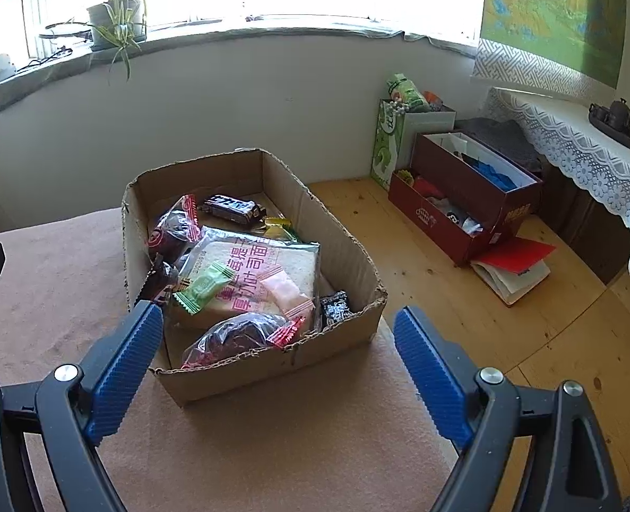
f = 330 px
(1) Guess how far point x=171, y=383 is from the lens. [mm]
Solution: 170mm.
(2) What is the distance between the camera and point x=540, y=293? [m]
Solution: 0.64m.
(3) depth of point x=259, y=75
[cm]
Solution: 67cm.
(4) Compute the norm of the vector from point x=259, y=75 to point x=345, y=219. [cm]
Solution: 41cm.
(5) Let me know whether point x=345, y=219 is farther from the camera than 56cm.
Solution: Yes.
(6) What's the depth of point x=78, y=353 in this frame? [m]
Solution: 0.22m.
